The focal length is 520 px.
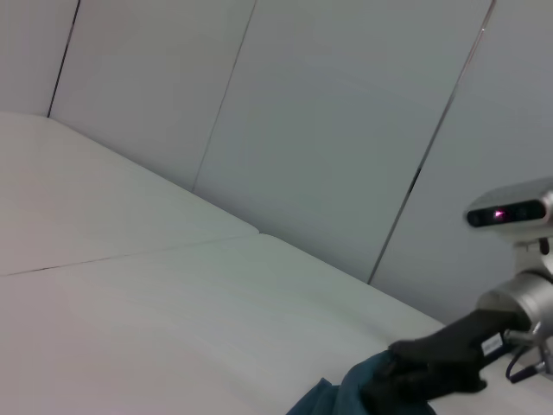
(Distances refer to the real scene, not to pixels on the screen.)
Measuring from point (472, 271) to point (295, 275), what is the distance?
0.276 meters

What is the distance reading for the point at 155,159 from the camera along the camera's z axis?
1.072 metres

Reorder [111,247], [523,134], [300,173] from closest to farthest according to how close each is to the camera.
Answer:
[111,247]
[523,134]
[300,173]

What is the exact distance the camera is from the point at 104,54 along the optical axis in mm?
1109

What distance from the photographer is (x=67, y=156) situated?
3.058ft

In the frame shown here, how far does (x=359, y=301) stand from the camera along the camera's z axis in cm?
76.1

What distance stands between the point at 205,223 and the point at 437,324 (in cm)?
39.0

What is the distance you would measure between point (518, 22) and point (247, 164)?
0.491 metres

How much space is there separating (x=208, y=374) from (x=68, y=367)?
0.113 m

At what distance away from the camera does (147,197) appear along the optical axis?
0.875 meters

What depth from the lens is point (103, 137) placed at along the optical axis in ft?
3.682

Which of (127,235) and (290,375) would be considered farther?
(127,235)

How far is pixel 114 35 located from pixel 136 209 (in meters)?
0.484

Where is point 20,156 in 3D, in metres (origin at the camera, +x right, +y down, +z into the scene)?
(-0.392, -0.086, 0.832)

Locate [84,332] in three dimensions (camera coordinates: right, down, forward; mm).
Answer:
(-154, 100, 439)

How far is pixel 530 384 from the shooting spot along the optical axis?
69.7 centimetres

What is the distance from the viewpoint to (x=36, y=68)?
3.617ft

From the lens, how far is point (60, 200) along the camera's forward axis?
71.7 cm

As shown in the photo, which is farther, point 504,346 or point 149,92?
point 149,92

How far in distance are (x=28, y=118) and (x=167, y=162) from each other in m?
0.305

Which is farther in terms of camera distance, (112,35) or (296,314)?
(112,35)

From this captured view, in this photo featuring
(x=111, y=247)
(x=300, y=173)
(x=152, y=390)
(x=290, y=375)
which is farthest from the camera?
(x=300, y=173)

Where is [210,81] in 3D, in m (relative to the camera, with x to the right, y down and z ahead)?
(-0.115, -0.248, 1.005)
